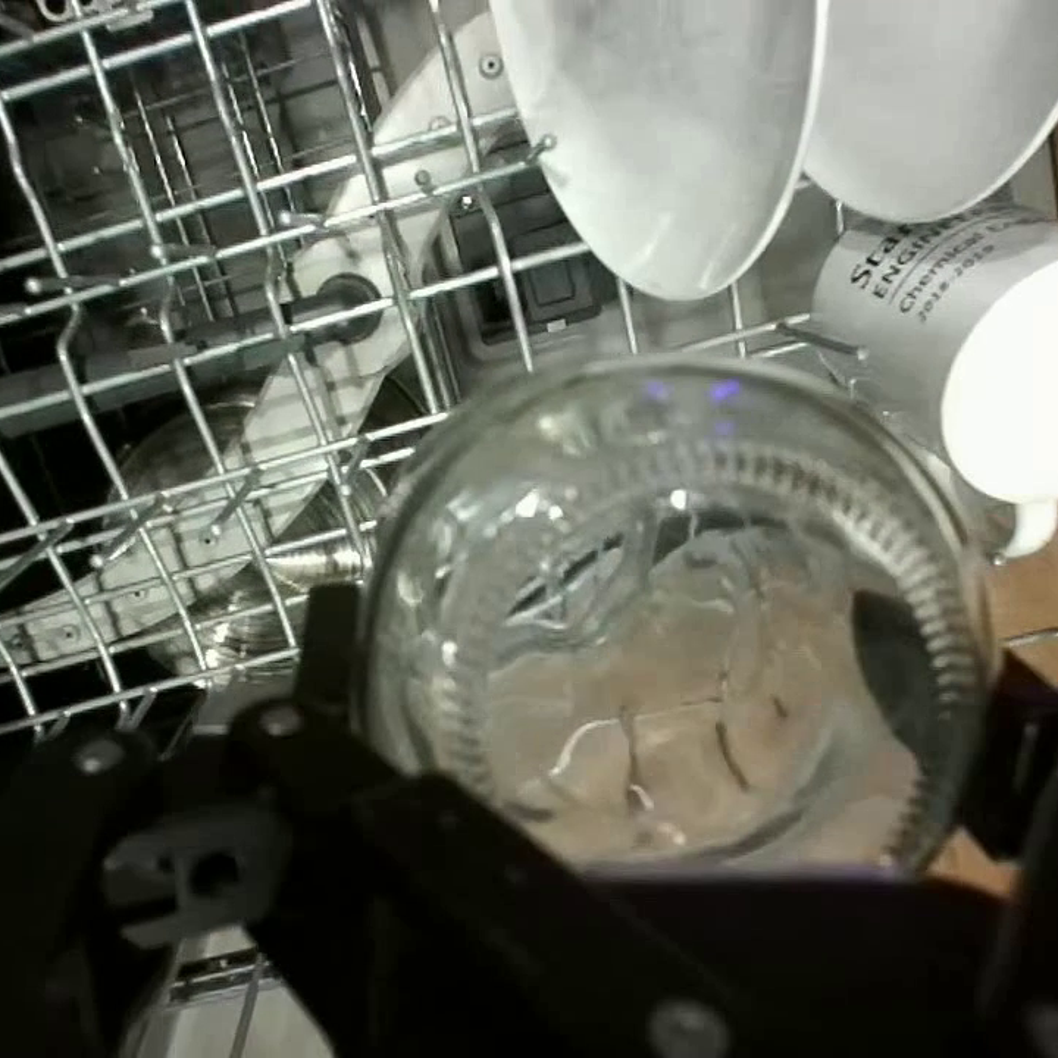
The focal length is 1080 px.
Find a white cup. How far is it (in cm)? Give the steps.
Position in the image: (1026, 325)
Opposite edges: (955, 471), (1048, 217)
Apparent span = sqrt((1048 - 955)^2 + (471 - 217)^2) = 270 px
True span ≈ 8.0 cm
Depth = focal length * true span / apparent span = 1080 * 8.0 / 270 = 32.0 cm
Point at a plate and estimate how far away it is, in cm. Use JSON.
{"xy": [666, 85], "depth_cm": 31.7}
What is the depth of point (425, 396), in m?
0.446
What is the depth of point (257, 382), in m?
0.456
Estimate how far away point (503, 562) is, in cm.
13.7
